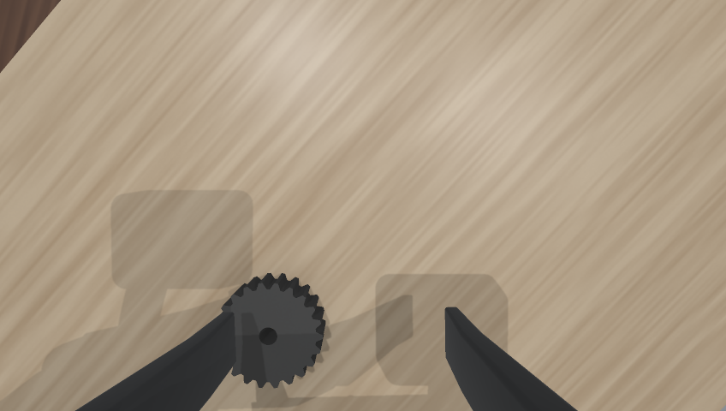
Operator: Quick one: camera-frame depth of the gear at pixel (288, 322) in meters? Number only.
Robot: 0.167
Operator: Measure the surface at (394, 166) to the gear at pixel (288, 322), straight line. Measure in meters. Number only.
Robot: 0.076
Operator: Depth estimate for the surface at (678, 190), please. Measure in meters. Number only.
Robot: 0.181
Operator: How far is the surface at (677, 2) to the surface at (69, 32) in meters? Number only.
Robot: 0.246
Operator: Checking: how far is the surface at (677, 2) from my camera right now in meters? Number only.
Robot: 0.174
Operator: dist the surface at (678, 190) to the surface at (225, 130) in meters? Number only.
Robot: 0.191
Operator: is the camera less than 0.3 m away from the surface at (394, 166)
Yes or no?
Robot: Yes
